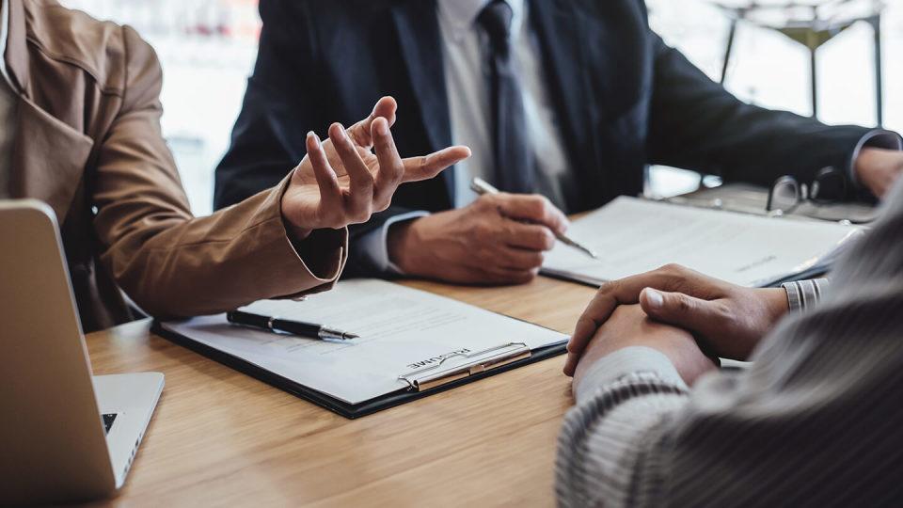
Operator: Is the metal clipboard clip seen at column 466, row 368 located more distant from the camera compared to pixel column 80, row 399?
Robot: Yes.
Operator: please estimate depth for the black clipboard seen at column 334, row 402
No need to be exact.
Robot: 1032 mm.
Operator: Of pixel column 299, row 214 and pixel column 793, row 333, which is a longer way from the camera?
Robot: Pixel column 299, row 214.
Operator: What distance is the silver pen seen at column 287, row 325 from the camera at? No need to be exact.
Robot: 1173 mm.
